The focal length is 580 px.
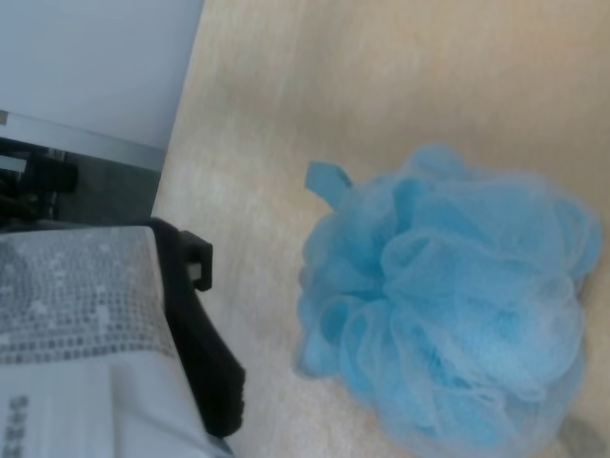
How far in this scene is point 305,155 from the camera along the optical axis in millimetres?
416

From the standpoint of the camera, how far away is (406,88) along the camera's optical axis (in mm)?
338

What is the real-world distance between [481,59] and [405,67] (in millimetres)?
55

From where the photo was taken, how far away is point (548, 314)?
0.194 metres

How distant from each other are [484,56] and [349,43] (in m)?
0.118

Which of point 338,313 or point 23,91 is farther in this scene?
point 23,91

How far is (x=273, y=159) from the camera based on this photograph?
454 mm

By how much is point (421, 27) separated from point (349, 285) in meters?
0.187

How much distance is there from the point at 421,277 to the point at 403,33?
202 millimetres

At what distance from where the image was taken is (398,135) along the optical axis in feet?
1.112

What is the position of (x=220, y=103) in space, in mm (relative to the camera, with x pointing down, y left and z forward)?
(-128, 84, 547)

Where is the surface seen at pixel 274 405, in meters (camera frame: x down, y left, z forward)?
(0.117, 0.026, 0.416)

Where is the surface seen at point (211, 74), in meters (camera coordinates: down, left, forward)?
(-0.161, 0.096, 0.571)

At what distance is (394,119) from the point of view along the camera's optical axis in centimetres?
34.4

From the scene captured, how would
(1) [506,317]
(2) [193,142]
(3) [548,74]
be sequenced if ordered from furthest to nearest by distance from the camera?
(2) [193,142] > (3) [548,74] > (1) [506,317]

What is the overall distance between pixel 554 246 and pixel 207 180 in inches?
15.86

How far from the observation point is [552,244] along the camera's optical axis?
0.195 metres

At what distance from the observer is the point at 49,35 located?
63.6cm

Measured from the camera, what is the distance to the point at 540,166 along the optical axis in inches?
10.30

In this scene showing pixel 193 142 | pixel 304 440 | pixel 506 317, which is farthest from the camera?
pixel 193 142

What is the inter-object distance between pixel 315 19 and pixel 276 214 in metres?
0.143

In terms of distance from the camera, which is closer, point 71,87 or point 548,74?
point 548,74
